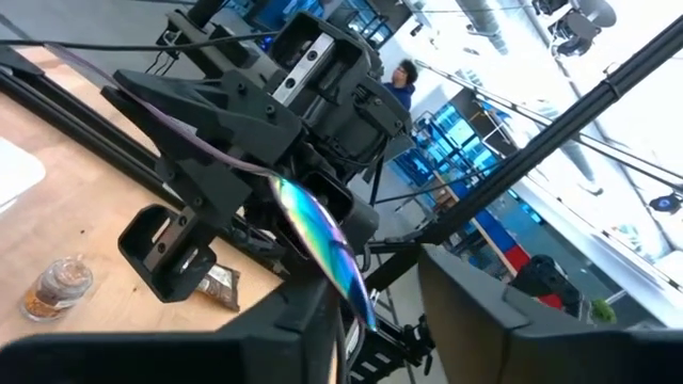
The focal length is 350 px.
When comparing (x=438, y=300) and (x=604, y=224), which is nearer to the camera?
(x=438, y=300)

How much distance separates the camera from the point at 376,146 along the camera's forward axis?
10.97 inches

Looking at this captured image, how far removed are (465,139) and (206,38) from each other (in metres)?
4.43

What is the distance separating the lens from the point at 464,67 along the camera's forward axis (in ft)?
15.14

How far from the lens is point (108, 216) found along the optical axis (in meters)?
0.47

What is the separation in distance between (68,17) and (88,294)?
9.606 feet

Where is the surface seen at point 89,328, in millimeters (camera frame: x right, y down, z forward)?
(-268, 139, 359)

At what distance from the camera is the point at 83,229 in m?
0.43

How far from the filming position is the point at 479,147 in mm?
4779

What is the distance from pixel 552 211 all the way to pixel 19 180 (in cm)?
545.6

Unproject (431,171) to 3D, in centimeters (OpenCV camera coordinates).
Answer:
(126.2, -35.1, 499.3)

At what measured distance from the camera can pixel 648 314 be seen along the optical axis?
410.8 cm

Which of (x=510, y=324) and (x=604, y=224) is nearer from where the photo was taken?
(x=510, y=324)

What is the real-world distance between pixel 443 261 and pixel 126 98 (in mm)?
137

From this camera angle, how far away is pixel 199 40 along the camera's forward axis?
88.0 cm

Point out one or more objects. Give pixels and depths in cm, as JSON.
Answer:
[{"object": "iridescent spoon", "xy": [320, 240], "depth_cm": 9.0}]

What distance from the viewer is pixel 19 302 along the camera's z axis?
32.9 cm

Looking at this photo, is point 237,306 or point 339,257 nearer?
point 339,257
